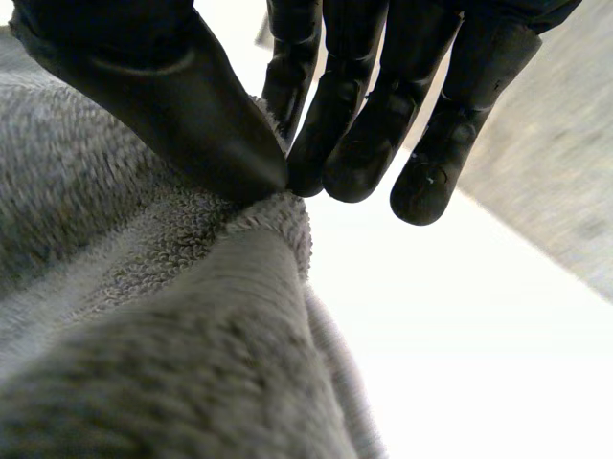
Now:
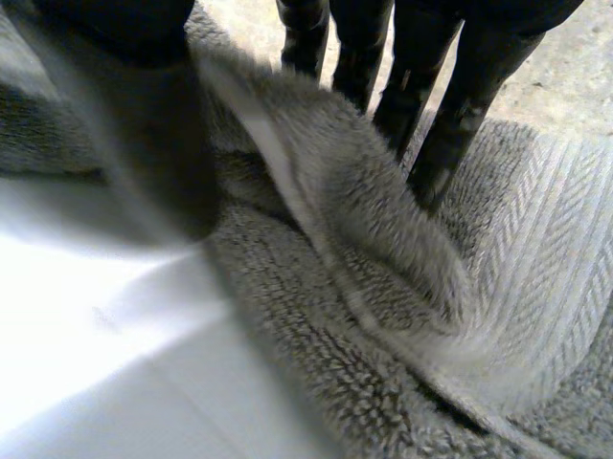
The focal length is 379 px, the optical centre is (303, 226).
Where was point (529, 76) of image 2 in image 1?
[589, 127]
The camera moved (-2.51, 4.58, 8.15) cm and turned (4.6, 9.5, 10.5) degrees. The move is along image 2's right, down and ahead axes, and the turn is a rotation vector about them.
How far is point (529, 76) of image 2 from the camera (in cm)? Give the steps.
Match in image 1: (589, 127)
Lens distortion: small
Corrected for the turn = (589, 127) rotated by (-4.6, -9.5, -10.5) degrees = (480, 128)
Disparity in y = 128 - 76 = 52 px
Pixels from centre = 128 - 226 = -98 px
Depth = (focal length * move down - pixels from centre * move ahead) / disparity = (379 * 4.58 - (-98) * 8.15) / 52 = (1735.82 - (-798.7)) / 52 = 2534.52 / 52 = 48.7 cm
